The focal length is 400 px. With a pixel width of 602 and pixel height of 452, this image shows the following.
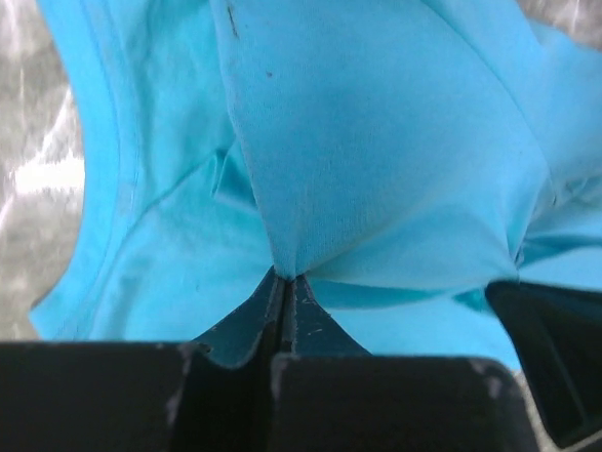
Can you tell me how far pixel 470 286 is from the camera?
214mm

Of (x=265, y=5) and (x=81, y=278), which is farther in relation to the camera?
(x=81, y=278)

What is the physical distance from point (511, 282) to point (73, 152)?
0.705 feet

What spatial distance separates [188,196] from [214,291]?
58 millimetres

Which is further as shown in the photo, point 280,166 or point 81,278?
point 81,278

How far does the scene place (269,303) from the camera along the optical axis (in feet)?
0.345

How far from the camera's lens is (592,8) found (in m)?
0.186

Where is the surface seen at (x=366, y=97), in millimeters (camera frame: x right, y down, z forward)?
(27, -53, 166)

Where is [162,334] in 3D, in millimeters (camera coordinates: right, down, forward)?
(-77, 61, 224)

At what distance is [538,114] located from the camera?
0.193 meters

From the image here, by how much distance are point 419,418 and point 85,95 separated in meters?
0.172

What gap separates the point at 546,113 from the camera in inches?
7.65

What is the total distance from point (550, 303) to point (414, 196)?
76 mm

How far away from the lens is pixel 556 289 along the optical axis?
0.184 metres

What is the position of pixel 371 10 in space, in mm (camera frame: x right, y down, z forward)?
(27, -82, 152)

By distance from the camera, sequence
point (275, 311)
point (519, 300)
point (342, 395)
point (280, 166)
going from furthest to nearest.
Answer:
point (519, 300) > point (280, 166) > point (275, 311) > point (342, 395)

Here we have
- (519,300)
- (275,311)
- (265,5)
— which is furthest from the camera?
(519,300)

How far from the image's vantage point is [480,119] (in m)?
0.179

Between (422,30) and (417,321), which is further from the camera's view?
(417,321)

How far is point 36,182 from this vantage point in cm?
17.1

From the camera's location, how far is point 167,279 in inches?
8.17

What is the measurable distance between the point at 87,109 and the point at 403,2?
13.1 cm

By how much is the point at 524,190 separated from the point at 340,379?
20.7 centimetres
